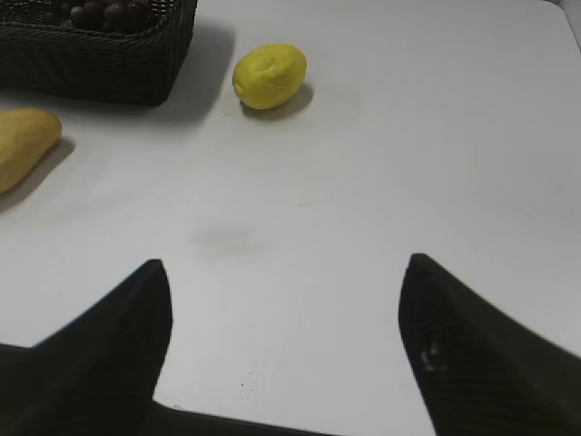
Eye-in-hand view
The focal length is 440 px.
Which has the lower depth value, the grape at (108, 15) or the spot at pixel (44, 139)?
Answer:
the spot at pixel (44, 139)
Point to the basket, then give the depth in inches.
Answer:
(100, 55), 15.7 inches
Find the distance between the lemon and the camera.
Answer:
approx. 17.2 inches
